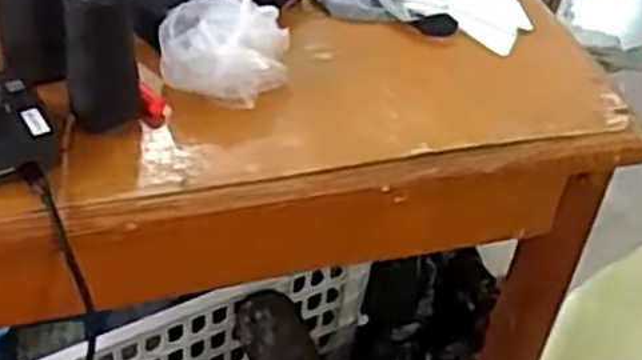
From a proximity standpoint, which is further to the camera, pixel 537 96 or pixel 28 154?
pixel 537 96

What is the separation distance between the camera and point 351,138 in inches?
25.78

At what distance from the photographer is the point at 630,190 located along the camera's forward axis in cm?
134.0

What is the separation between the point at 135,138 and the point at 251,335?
1.159 ft

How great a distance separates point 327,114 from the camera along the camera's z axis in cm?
67.1

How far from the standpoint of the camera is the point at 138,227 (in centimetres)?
60.1

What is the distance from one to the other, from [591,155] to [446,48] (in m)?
0.150

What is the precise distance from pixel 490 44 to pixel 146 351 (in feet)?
1.540

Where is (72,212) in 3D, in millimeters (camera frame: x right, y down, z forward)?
(-159, 21, 587)

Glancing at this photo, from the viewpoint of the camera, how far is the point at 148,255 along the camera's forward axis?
63.2cm

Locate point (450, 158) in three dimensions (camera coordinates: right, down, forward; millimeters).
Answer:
(94, -16, 658)

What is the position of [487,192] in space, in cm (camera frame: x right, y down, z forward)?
(12.6, 1.0, 68.7)

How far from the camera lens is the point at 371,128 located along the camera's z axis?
2.169ft

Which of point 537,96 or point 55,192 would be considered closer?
point 55,192

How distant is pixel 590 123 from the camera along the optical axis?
0.693m

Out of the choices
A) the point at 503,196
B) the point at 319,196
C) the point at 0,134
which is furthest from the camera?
the point at 503,196

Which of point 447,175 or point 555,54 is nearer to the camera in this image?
point 447,175

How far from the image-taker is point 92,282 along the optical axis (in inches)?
25.02

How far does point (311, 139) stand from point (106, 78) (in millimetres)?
149

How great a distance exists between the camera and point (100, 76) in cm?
62.5

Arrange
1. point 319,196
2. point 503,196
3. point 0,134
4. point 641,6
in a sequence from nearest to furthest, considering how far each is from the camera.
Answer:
1. point 0,134
2. point 319,196
3. point 503,196
4. point 641,6

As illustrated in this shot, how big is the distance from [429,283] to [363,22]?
1.512ft

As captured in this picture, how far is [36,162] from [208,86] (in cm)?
13.5
